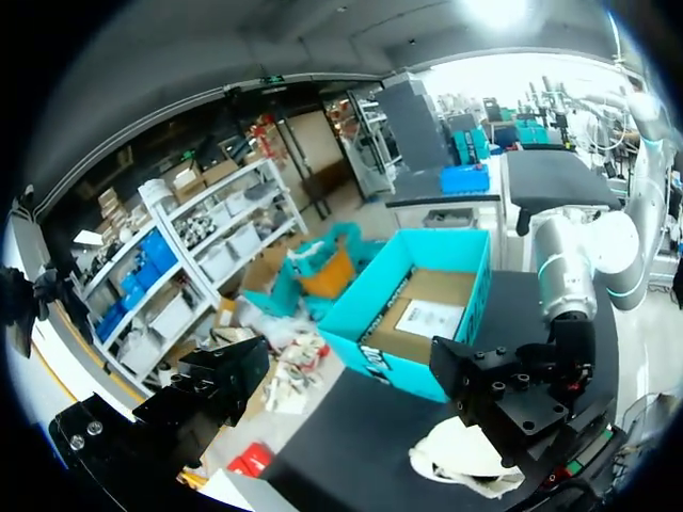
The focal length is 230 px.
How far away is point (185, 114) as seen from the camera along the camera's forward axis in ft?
6.546

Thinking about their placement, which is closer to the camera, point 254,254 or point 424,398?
point 424,398

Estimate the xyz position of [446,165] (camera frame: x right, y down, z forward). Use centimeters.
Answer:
(71.1, -70.1, 141.5)

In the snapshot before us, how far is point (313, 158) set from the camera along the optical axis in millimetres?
3507

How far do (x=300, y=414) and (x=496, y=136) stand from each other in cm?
596.3

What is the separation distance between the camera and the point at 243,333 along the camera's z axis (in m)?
1.565

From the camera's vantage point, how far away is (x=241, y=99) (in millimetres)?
2207

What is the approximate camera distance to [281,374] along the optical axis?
143.2 cm

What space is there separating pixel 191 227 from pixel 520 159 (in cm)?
276.6

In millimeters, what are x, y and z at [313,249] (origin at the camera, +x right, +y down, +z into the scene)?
(-244, -96, 1561)

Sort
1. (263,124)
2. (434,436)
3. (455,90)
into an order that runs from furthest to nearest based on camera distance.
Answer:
1. (455,90)
2. (263,124)
3. (434,436)

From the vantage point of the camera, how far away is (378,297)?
61.1cm

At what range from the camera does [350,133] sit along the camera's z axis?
3475 mm

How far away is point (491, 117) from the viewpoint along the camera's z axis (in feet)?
11.804

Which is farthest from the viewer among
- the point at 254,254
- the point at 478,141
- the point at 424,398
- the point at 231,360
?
the point at 254,254

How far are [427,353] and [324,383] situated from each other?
1.092 m

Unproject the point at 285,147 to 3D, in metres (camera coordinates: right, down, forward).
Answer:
(-0.715, -1.310, 2.260)

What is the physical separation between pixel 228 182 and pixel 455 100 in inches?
200.27

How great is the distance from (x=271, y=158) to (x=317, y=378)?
2.061 metres

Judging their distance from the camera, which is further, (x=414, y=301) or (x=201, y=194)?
(x=201, y=194)

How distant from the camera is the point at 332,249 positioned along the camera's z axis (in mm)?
1672

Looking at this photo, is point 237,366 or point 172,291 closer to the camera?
point 237,366

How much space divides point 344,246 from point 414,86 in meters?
1.343
